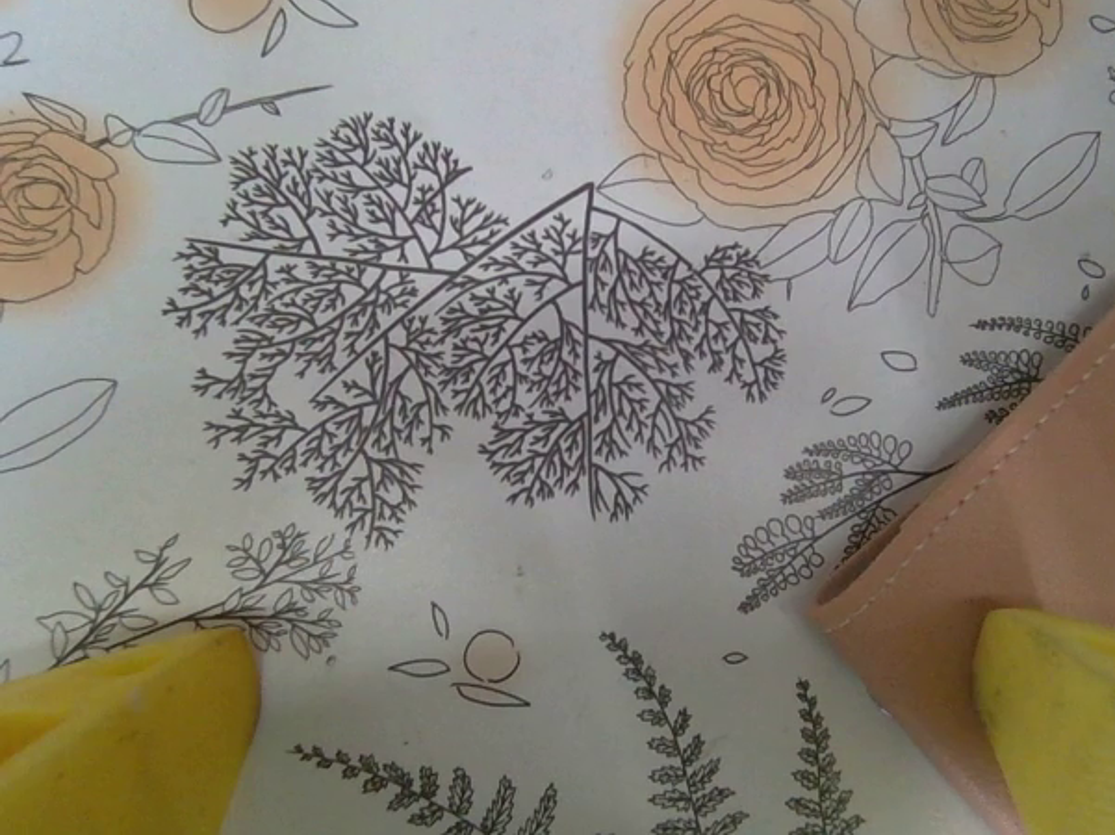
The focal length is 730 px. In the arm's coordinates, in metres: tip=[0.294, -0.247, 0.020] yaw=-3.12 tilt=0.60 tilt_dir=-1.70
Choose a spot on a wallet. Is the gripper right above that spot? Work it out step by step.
Wallet: at (1062, 518)
Spot straight below the gripper: (609, 646)
Offset right in the picture ≈ 0.058 m
Offset up in the picture ≈ 0.017 m
Picture right, in the arm's axes = (cos(yaw), sin(yaw)) = (cos(-3.12), sin(-3.12)) = (-1.000, -0.022)
Picture up, in the arm's axes = (-sin(yaw), cos(yaw)) = (0.022, -1.000)
Move = offset right × picture right + offset up × picture up = 0.058 × (-1.000, -0.022) + 0.017 × (0.022, -1.000) = (-0.058, -0.018) m
Goal = tip + move = (0.294, -0.247) + (-0.058, -0.018) = (0.236, -0.265) m
Distance to move = √((-0.058)² + (-0.018)²) = 0.061 m
Lined up (within 0.02 m)? 0.061 ≥ 0.02, so no
